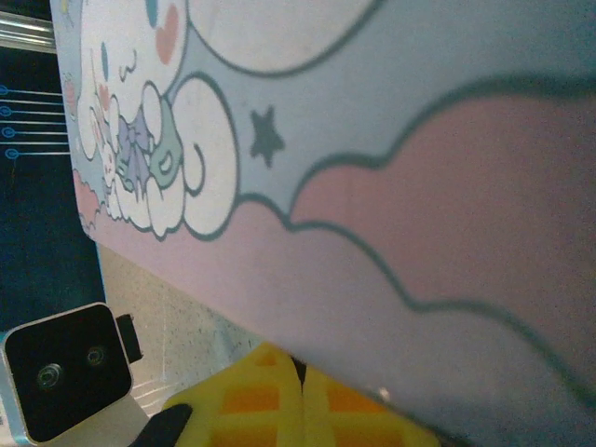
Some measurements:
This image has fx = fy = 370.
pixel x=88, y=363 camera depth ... 148 millimetres
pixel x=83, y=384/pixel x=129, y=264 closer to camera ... pixel x=83, y=384
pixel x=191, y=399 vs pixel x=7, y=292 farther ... pixel x=7, y=292
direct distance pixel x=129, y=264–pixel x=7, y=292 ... 310 millimetres
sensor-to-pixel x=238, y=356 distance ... 216 millimetres
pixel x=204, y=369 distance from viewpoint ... 265 millimetres
